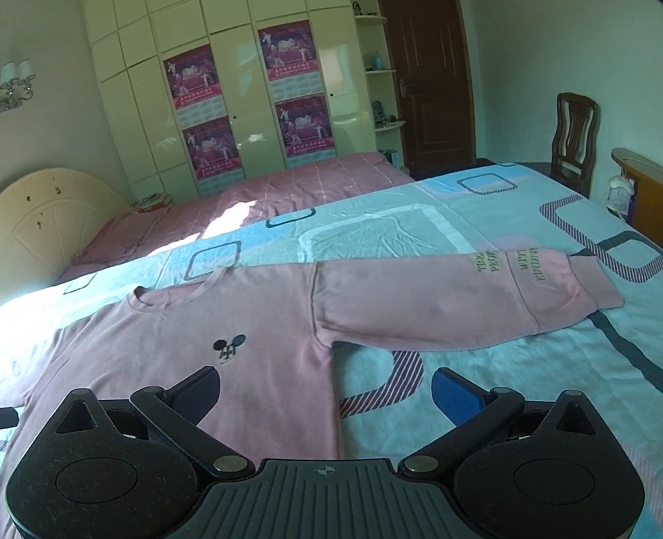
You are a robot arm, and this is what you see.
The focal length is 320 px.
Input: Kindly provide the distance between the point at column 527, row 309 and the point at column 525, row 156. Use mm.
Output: Approx. 2831 millimetres
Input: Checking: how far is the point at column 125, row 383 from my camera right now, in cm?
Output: Approx. 34.2 centimetres
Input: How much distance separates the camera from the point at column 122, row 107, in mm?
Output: Approx. 2000 millimetres
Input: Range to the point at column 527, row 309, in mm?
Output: Approx. 323 millimetres
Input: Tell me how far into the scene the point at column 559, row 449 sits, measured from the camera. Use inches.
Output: Approx. 2.0 inches
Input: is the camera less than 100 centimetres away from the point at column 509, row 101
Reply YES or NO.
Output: NO
